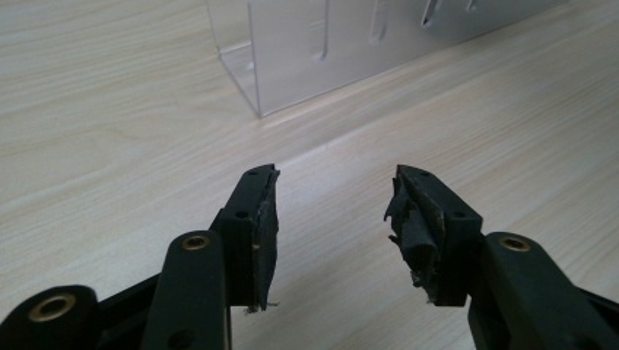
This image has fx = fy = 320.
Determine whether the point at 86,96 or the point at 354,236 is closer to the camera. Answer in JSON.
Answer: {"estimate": "point at 354,236"}
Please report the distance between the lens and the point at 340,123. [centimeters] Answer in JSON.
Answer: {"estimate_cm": 18.6}
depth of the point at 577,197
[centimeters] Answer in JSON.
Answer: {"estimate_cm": 16.8}
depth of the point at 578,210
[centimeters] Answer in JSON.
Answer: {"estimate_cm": 16.4}
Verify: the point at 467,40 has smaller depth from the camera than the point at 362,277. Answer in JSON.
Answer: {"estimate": false}
